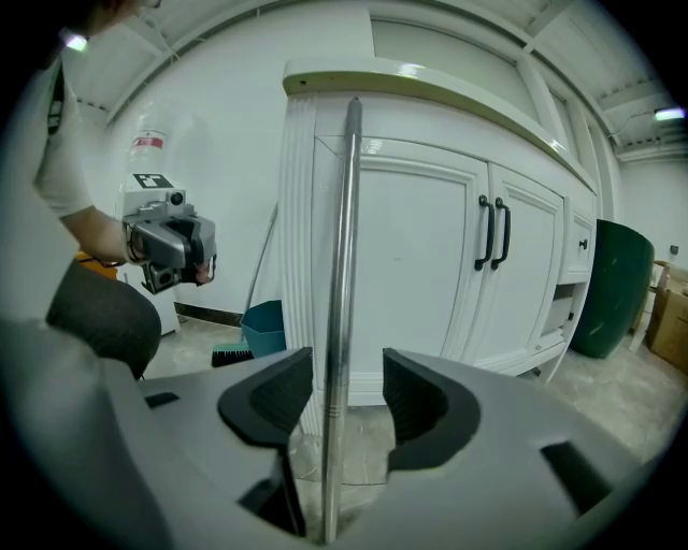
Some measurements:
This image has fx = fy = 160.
In terms of distance to the camera, between point x=239, y=353 and point x=266, y=193 the larger belongs to point x=266, y=193.
The distance between the lens and point x=420, y=255 is 0.239 m.
Point x=491, y=330 appears at a camera distance of 0.262 m.
Of point x=415, y=169 and point x=258, y=262, the one sitting further away is point x=258, y=262.
The direct distance between point x=258, y=262 and point x=315, y=320 works out to 0.509 m.
From the lens, point x=315, y=320 is about 0.254 m away.
From point x=420, y=255 to point x=266, y=193 it is 0.751 m.
